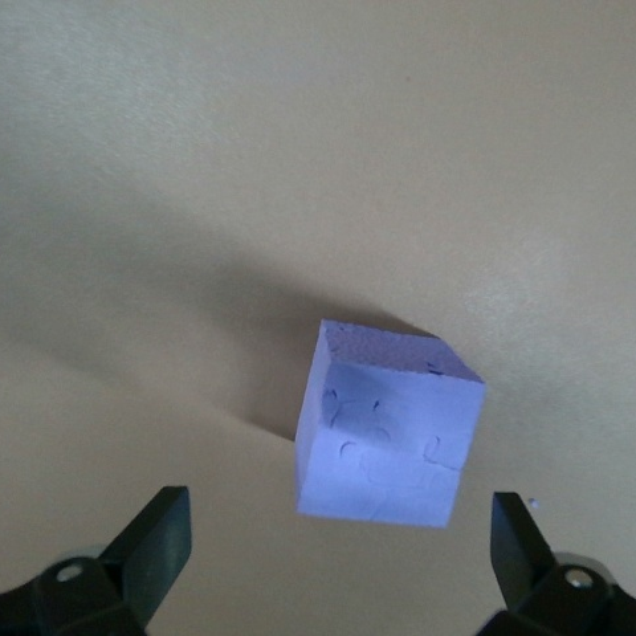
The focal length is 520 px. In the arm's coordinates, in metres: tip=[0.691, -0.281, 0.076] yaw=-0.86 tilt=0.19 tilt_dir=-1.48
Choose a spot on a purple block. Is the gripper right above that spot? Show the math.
Purple block: at (391, 407)
Spot straight below the gripper: (335, 482)
Error right in the picture: about 0.021 m
Error up in the picture: about 0.028 m
Picture right, in the arm's axes = (cos(yaw), sin(yaw)) = (cos(-0.86), sin(-0.86)) = (0.652, -0.758)
Picture up, in the arm's axes = (-sin(yaw), cos(yaw)) = (0.758, 0.652)
Move = error right * picture right + error up * picture up = 0.021 * (0.652, -0.758) + 0.028 * (0.758, 0.652) = (0.035, 0.002) m
Target = tip + move = (0.691, -0.281) + (0.035, 0.002) = (0.726, -0.279) m
Length of the move = sqrt(0.035^2 + 0.002^2) = 0.035 m
Lined up (within 0.02 m)? 0.035 >= 0.02, so no
